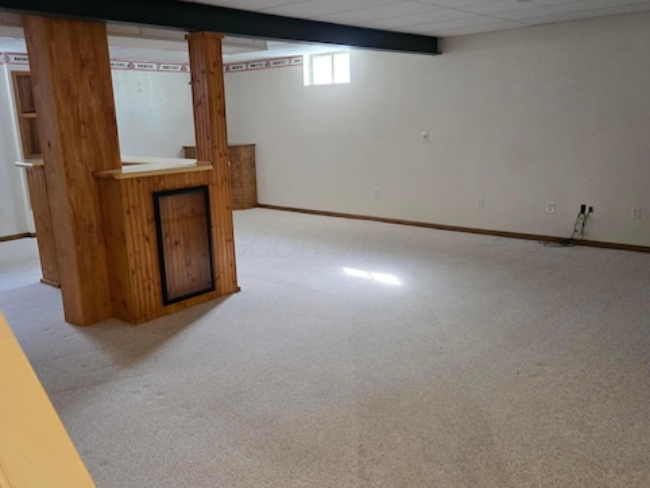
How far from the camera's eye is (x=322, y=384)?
300 centimetres

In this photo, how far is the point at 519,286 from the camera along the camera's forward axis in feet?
15.0

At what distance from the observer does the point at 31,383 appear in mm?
1028

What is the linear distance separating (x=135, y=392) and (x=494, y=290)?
284 centimetres

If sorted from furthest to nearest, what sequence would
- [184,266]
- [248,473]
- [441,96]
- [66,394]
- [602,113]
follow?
1. [441,96]
2. [602,113]
3. [184,266]
4. [66,394]
5. [248,473]

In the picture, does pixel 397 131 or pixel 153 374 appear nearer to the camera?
pixel 153 374

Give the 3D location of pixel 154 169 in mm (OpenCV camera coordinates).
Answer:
(-1228, -538, 4000)

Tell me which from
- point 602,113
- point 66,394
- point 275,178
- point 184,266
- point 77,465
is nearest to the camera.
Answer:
point 77,465

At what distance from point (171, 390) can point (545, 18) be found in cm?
457

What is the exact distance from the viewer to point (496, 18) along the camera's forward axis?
506 cm

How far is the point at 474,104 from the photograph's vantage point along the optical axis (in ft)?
20.7

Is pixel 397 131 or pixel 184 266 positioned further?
pixel 397 131

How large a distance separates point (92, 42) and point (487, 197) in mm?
4415

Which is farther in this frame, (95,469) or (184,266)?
(184,266)

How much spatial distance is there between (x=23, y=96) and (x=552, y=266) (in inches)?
245

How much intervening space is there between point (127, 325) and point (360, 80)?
4.63 m

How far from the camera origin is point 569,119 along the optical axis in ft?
18.6

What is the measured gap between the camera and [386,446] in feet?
8.01

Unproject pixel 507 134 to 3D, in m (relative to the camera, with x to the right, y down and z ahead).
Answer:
(1.97, -1.19, 6.11)

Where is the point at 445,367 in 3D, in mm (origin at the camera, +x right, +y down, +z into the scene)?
(680, 697, 3178)

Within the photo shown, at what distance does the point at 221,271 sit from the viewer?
4.51 m

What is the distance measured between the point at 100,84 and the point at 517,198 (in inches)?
173

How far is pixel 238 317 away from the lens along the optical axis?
13.2 feet
